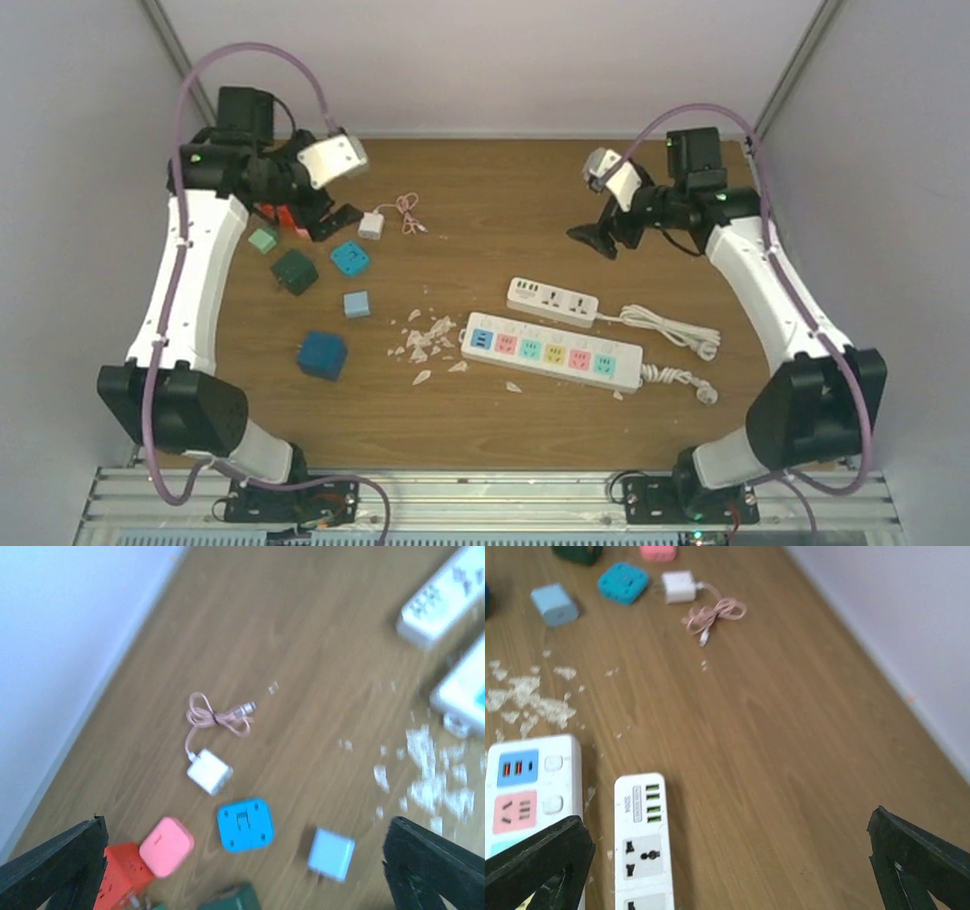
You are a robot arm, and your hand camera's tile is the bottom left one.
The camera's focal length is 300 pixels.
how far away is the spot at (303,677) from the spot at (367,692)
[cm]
8.3 cm.
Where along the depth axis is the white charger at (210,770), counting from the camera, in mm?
379 mm.
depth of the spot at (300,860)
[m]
0.350 m.
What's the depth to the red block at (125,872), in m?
0.350 m.
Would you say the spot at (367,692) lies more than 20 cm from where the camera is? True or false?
True.
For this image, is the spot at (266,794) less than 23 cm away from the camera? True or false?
False.
